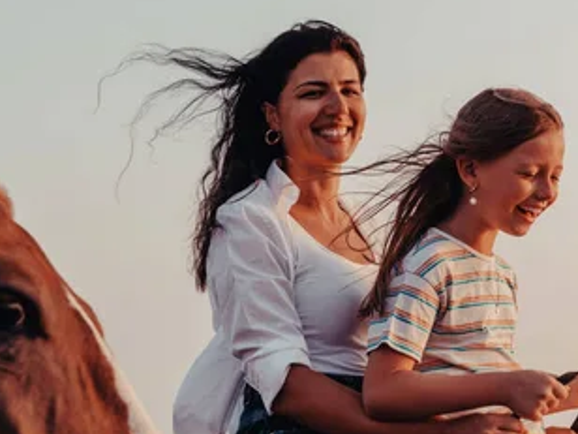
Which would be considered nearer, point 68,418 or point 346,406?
point 68,418

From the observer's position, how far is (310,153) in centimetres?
479

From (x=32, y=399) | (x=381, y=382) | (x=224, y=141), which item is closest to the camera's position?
(x=32, y=399)

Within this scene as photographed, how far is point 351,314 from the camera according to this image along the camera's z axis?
14.5 feet

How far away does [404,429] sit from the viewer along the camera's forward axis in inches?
154

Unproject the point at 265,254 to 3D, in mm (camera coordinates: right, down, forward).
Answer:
(-80, 129, 4393)

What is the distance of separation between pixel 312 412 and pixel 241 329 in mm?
432

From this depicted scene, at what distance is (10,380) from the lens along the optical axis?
8.95 feet

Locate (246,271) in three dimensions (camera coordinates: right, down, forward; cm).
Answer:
(-14, 19, 435)

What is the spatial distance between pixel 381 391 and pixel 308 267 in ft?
2.44

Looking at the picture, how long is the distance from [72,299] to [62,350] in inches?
6.4

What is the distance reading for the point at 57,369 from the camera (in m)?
2.77

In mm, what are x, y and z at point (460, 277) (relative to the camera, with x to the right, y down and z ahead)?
(548, 192, 4040)

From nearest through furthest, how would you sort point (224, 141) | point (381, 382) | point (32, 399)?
point (32, 399)
point (381, 382)
point (224, 141)

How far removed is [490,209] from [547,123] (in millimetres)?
335

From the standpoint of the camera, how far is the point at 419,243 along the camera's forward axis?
164 inches

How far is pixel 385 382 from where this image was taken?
12.6 feet

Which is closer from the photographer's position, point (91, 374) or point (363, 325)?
point (91, 374)

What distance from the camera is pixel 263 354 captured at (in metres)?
4.19

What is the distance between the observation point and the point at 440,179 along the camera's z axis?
436 centimetres

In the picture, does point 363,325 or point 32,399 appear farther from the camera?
point 363,325

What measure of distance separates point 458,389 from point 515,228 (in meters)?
0.69

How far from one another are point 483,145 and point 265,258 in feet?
2.77
